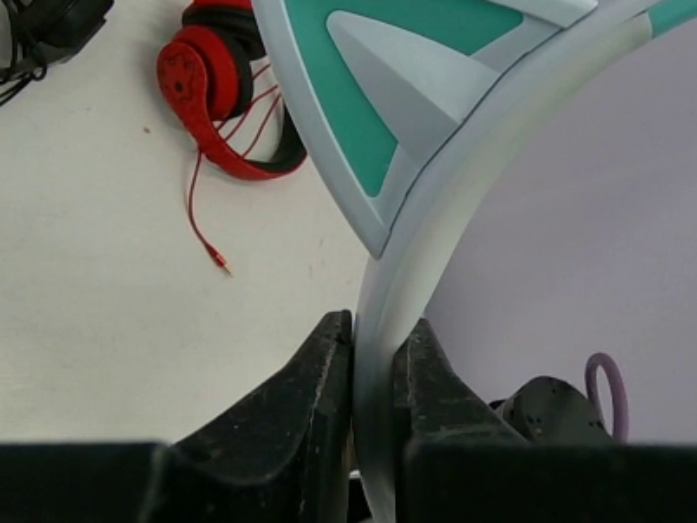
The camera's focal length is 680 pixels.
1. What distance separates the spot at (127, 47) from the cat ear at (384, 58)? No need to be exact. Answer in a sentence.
They're about 60 centimetres apart.
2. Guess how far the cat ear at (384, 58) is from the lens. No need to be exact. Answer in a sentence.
I'd say 11 centimetres.
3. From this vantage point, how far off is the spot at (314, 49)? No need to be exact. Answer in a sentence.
The camera is 11 centimetres from the spot at (314, 49).
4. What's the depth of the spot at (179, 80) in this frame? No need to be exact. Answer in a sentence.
I'd say 62 centimetres.
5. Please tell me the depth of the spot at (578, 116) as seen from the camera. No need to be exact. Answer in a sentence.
The spot at (578, 116) sits about 85 centimetres away.
